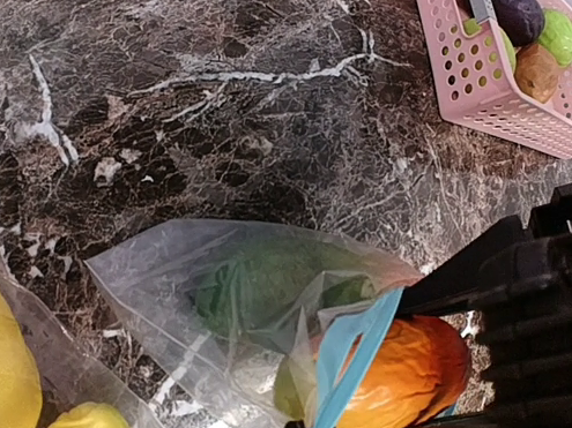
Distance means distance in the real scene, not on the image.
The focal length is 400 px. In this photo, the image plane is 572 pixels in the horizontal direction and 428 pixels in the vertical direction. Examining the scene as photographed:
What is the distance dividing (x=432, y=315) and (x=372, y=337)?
0.05 meters

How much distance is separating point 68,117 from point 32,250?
0.235 feet

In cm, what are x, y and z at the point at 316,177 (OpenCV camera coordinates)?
(1.9, -2.3, 24.7)

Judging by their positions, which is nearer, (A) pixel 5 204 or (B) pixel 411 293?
(B) pixel 411 293

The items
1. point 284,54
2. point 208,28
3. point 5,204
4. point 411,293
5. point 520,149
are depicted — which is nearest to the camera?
point 411,293

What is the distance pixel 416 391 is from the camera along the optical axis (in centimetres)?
11.3

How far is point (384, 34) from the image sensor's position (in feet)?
1.00

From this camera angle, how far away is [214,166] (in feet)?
0.71

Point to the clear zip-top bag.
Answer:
(185,294)

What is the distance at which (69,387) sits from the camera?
0.16 m

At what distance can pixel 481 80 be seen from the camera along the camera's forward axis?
27.1 cm

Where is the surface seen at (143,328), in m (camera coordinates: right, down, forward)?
(-0.071, 0.057, 0.184)

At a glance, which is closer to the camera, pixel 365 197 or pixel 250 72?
pixel 250 72

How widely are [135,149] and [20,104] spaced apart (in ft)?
0.23

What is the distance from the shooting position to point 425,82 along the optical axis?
31.7 centimetres

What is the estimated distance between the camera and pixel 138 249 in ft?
0.63

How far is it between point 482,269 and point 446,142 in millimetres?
231

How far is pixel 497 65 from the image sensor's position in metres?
0.25

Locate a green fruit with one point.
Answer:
[259, 286]
